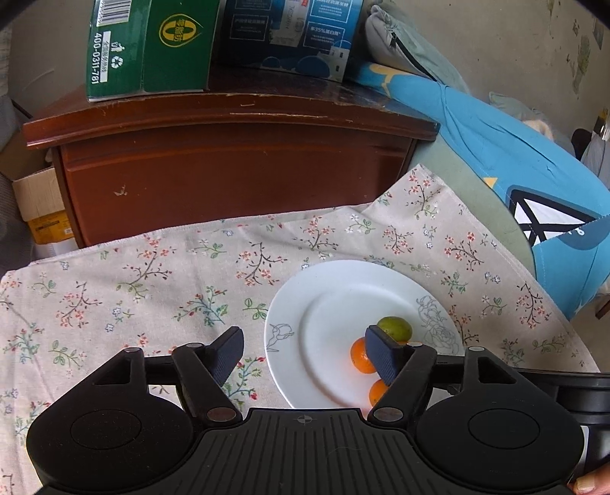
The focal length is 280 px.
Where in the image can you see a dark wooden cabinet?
(236,179)

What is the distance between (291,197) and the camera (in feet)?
1.15

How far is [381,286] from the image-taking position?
30.9cm

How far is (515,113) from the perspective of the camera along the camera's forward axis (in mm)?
696

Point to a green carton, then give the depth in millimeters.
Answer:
(148, 45), 152 millimeters

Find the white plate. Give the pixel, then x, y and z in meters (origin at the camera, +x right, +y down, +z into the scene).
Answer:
(328, 282), at (0.023, 0.020, 0.296)

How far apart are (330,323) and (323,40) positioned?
45.1 cm

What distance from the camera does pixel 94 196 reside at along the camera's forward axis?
22.8 cm

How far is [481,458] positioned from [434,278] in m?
0.33

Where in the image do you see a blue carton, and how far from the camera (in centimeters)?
(289,34), 37.0 centimeters

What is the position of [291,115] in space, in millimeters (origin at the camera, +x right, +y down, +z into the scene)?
(-15, -144, 251)

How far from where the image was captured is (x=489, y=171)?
0.28 m

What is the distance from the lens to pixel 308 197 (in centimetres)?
36.1

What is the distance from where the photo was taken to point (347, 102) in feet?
0.87

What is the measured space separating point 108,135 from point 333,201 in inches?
11.48

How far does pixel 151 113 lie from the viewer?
19.3cm

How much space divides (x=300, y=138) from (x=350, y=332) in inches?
8.25

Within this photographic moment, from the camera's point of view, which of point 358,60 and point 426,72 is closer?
point 426,72

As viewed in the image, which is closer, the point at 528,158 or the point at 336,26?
the point at 528,158

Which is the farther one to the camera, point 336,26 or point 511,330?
point 336,26

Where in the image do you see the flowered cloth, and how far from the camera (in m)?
(152,274), 0.264 m

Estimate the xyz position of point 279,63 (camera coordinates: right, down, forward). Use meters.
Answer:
(-0.047, -0.351, 0.409)
